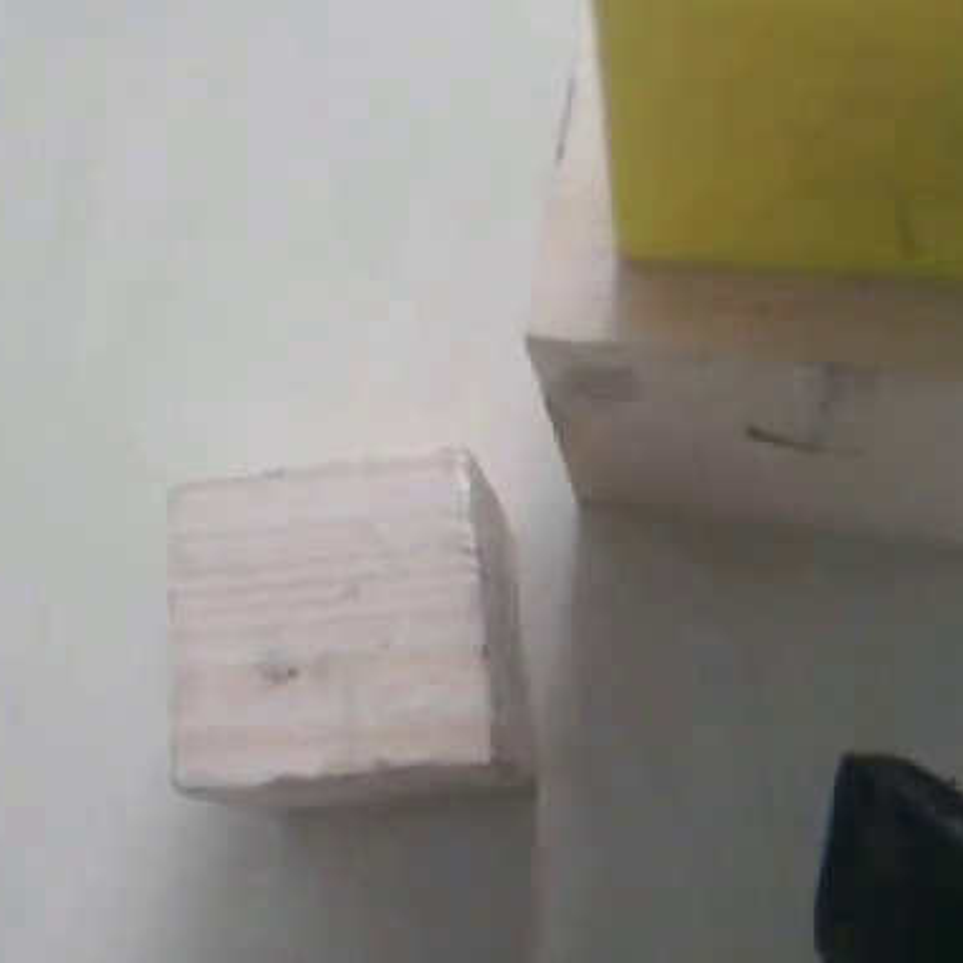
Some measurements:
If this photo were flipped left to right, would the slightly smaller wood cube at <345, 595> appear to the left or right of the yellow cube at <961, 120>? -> Right
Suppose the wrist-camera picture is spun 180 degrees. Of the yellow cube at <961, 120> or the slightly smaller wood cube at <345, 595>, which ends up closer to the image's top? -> The slightly smaller wood cube
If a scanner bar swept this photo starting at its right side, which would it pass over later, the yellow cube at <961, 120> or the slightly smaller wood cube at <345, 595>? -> The slightly smaller wood cube
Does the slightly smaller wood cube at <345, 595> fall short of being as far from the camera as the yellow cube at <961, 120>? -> No
